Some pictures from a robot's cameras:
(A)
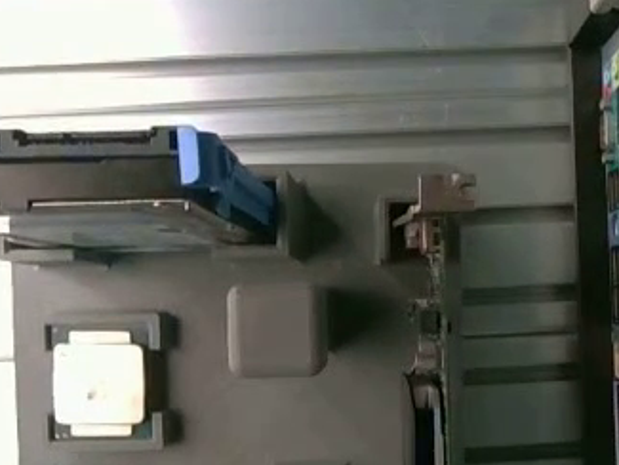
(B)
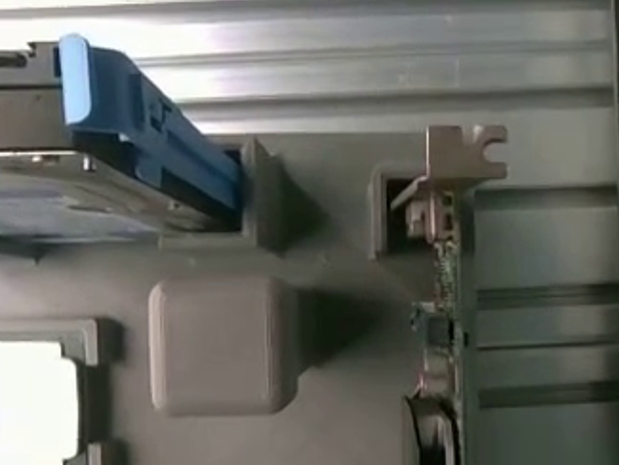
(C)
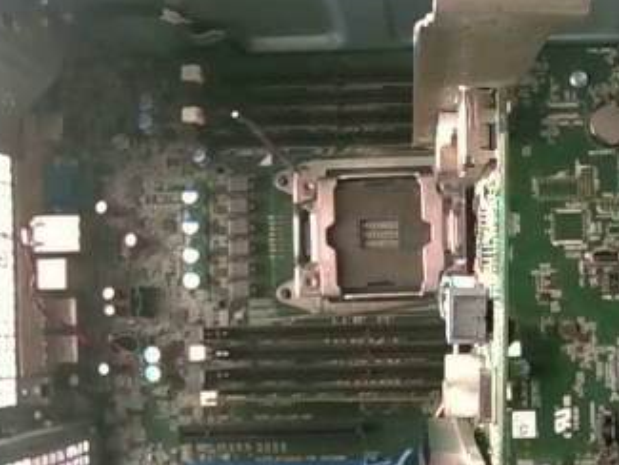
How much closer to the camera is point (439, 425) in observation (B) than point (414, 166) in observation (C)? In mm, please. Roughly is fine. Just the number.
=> 156
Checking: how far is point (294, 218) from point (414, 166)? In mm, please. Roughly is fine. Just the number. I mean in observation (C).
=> 64
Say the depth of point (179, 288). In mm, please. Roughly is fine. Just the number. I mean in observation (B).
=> 161
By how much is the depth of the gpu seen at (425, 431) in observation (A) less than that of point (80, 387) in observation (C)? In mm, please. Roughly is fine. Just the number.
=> 101
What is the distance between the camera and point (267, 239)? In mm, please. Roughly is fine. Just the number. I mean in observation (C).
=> 381
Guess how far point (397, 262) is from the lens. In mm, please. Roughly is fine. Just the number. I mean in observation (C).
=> 366
